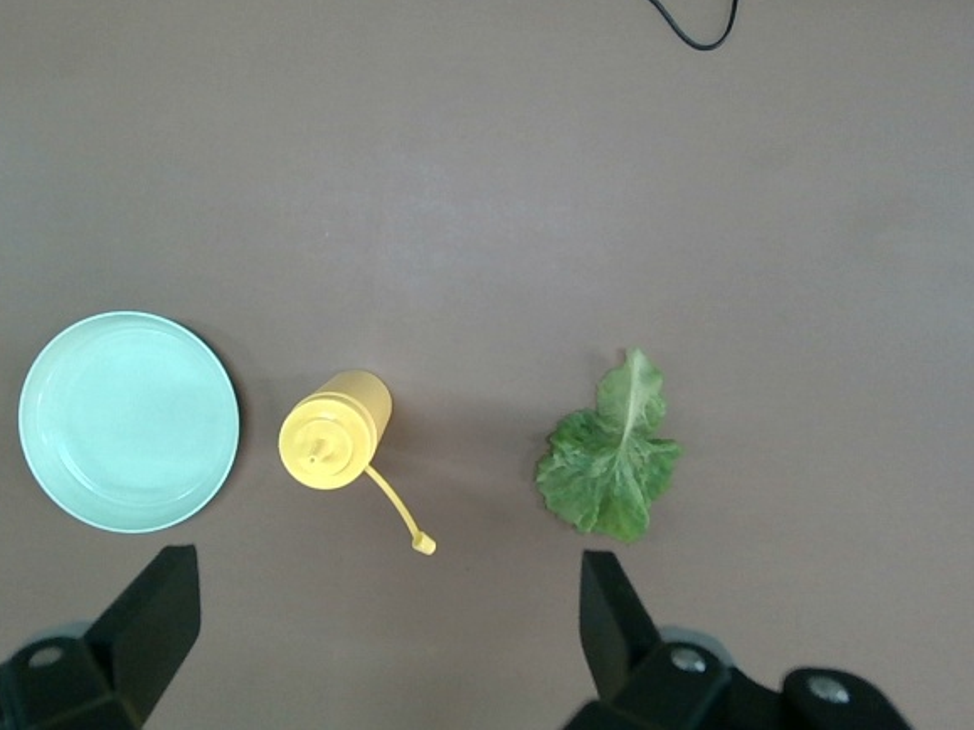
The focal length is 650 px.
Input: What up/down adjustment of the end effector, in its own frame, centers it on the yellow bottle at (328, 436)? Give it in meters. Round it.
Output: 0.04 down
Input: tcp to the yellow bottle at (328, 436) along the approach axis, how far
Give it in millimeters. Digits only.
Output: 259
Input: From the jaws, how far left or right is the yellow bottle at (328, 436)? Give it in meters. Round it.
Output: 0.06 to the left
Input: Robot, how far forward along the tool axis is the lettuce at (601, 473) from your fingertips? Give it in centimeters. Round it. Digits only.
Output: 40
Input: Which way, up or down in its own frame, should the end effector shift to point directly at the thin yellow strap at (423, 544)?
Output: down
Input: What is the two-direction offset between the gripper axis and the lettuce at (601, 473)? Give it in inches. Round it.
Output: 6 to the right; 5 down
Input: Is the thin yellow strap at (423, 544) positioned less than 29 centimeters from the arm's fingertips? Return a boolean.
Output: false
